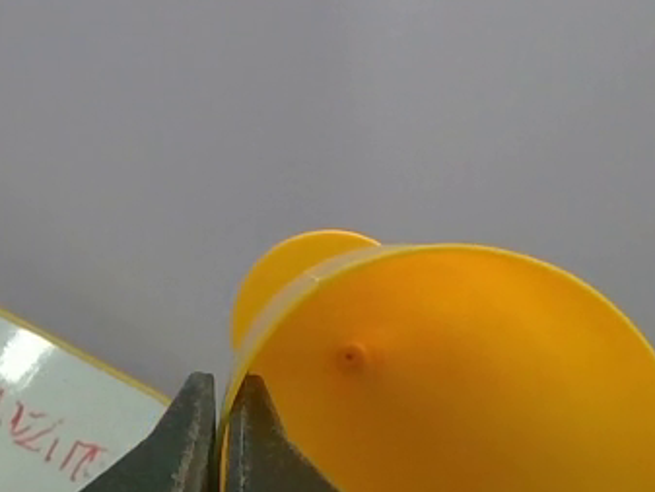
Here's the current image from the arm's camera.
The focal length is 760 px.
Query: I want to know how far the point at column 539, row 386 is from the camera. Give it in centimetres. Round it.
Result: 17
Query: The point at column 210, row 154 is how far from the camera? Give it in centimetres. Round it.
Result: 71
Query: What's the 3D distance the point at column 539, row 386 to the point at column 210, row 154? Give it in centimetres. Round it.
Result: 57
